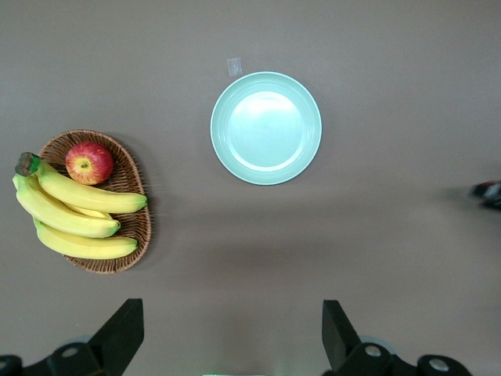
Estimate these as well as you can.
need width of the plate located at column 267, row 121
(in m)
around 0.20 m
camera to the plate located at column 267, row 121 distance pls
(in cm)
around 55 cm
